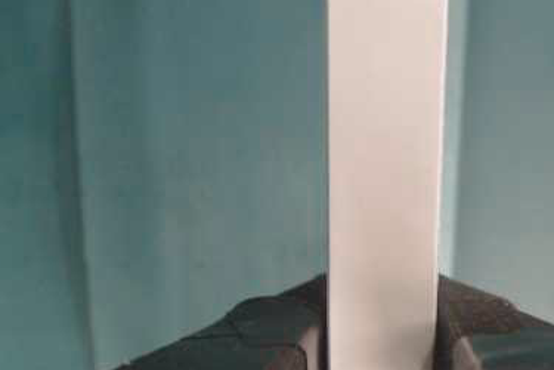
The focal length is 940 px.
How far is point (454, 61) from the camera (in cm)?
46.9
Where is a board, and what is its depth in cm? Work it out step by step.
Pixel: (389, 99)
Edges: (328, 215), (439, 215)
Size in pixels = 439 - 328 = 111 px
Physical size ≈ 1.5 cm
Depth = focal length * physical size / size in pixels = 940 * 1.5 / 111 = 12.7 cm
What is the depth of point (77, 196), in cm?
48.5
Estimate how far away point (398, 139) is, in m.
0.121
